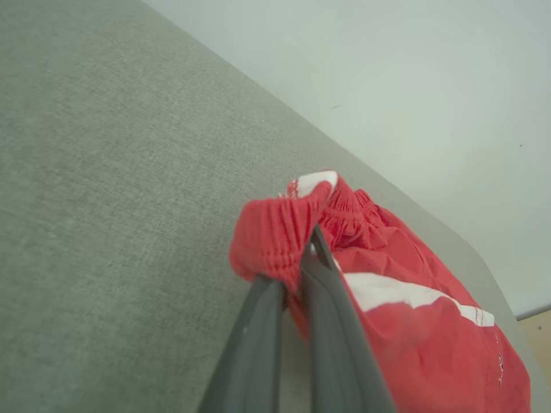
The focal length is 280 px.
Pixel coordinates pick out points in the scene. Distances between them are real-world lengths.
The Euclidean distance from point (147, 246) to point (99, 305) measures 1.4 in.
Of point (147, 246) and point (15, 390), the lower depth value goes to point (15, 390).
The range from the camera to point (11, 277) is 4.4 in.
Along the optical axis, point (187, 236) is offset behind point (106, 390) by 2.2 in.
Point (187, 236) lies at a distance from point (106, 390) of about 3.2 in.
